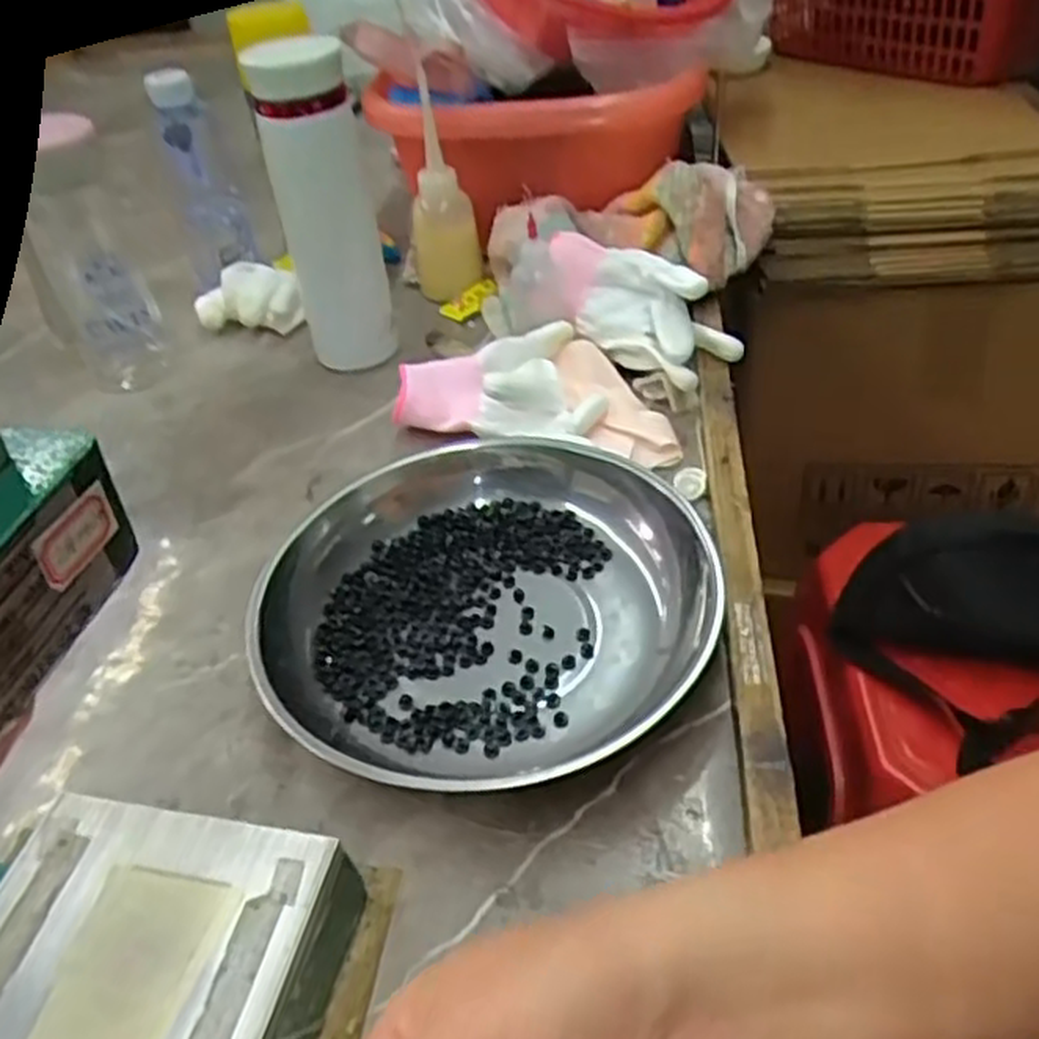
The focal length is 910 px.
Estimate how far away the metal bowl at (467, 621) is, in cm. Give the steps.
Edges: (246, 615), (724, 615)
Actual span ≈ 24.0 cm
Span in pixels = 724 - 246 = 478 px
Distance from the camera = focal length * actual span / span in pixels = 910 * 24.0 / 478 = 45.7 cm
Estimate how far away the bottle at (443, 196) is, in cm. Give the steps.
Edges: (417, 65), (461, 295)
Actual span ≈ 18.2 cm
Span in pixels = sqrt((461 - 417)^2 + (295 - 65)^2) = 234 px
Distance from the camera = focal length * actual span / span in pixels = 910 * 18.2 / 234 = 70.8 cm
